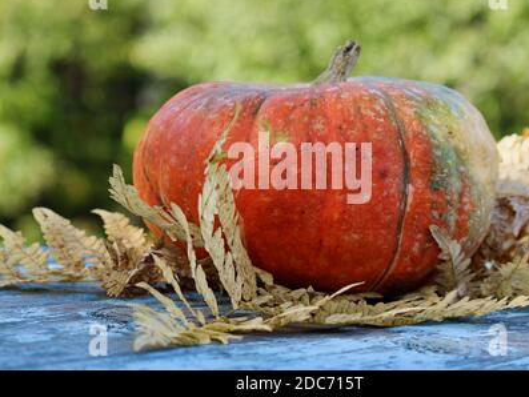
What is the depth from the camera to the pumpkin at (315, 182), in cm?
121.5
